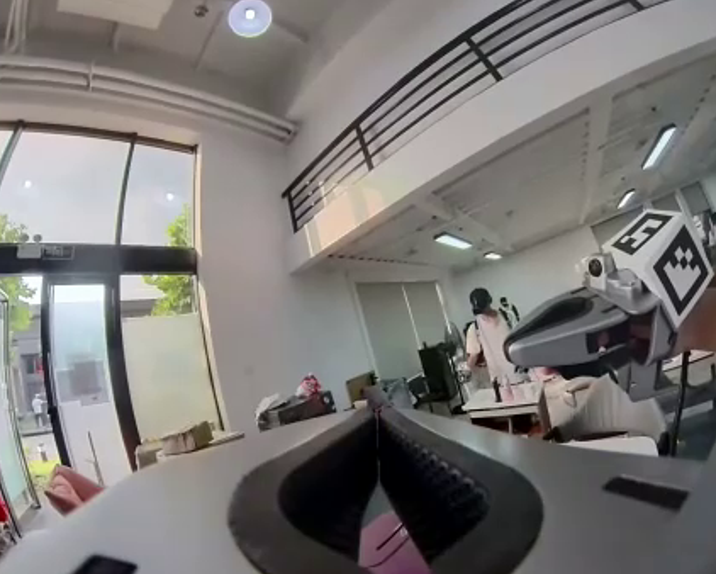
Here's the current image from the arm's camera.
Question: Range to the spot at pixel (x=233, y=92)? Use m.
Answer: 3.499 meters.

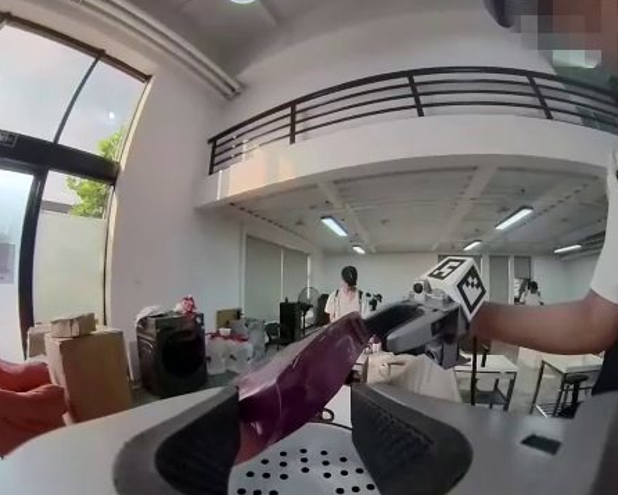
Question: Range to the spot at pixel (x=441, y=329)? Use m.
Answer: 0.250 meters.

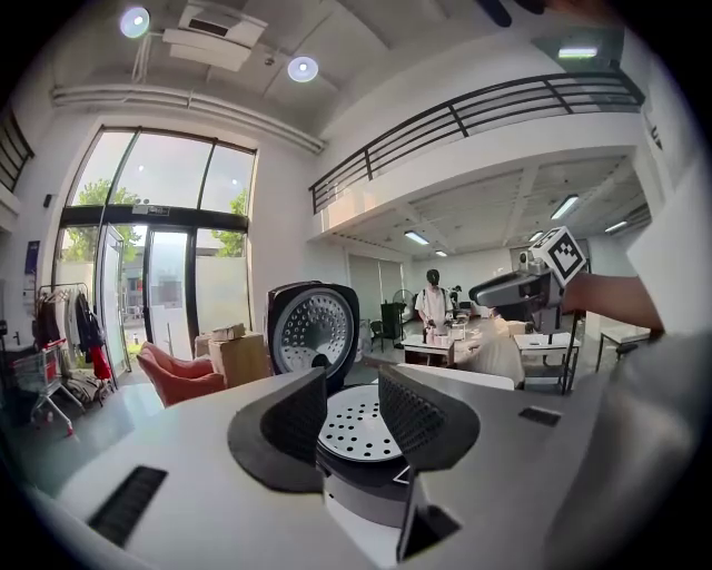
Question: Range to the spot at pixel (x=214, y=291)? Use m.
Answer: 2.345 meters.

